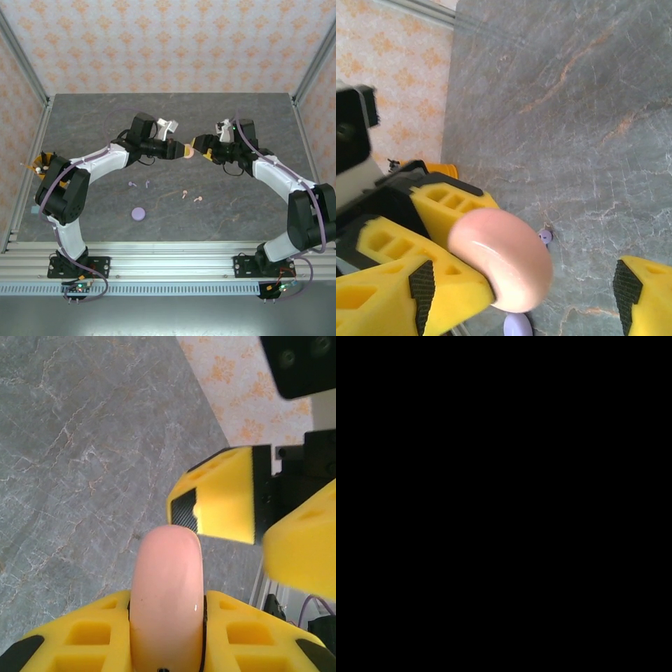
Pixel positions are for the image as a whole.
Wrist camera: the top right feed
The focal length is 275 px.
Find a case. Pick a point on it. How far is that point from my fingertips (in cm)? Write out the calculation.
Where the fingertips would meet: pixel (523, 268), depth ≈ 9.3 cm
Case: pixel (502, 259), depth ≈ 10.2 cm
Ahead = object depth - fingertip depth = 10.2 - 9.3 = 0.9 cm
Right of the fingertips ≈ -0.8 cm
Down from the fingertips ≈ 0.0 cm
Distance = √(ahead² + right² + down²) = √(0.9² + (-0.8)² + 0.0²) = 1.2 cm
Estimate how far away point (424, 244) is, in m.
0.120
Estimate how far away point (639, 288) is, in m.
0.075
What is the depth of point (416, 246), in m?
0.119
